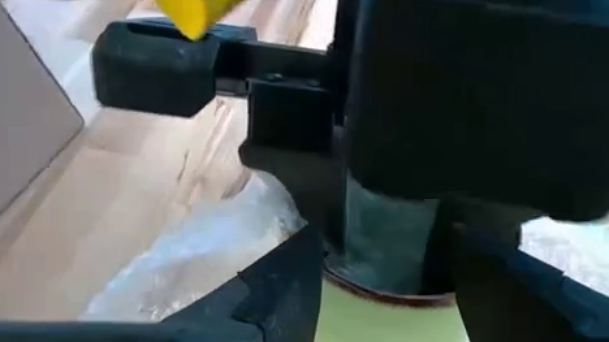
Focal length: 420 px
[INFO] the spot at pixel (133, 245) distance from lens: 271 millimeters
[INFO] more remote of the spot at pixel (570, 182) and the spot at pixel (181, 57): The spot at pixel (181, 57)
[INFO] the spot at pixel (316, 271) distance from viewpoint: 102 millimeters
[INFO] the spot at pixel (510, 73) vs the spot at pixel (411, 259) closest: The spot at pixel (510, 73)
